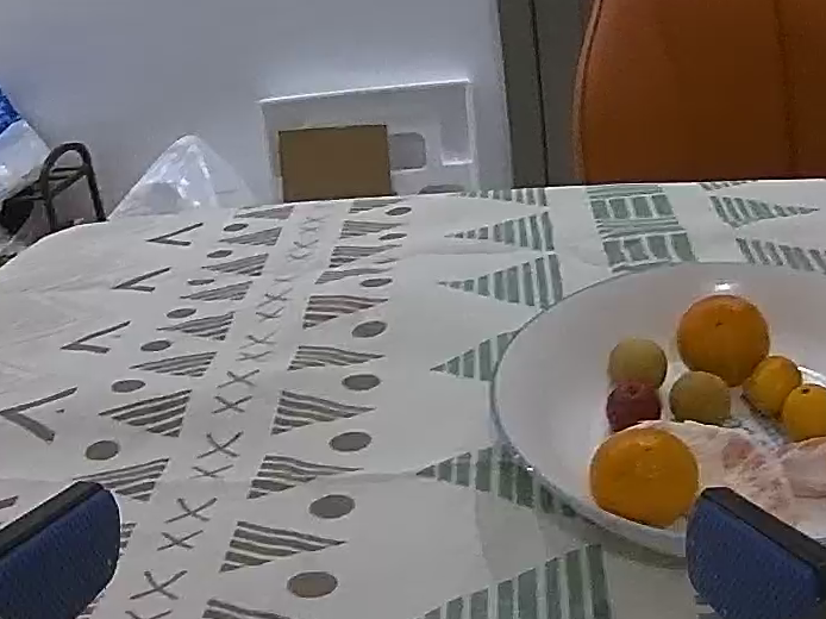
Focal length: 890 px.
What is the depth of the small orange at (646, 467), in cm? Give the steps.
Real size ≈ 3.4 cm
Endpoints: (632, 520), (658, 428)
Size in the image = √((658 − 632)² + (520 − 428)²) = 96 px
Distance = focal length × real size ÷ size in the image = 890 × 3.4 ÷ 96 = 31.5 cm
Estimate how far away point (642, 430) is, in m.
0.31
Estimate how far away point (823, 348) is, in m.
0.38
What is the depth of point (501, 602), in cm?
29.7
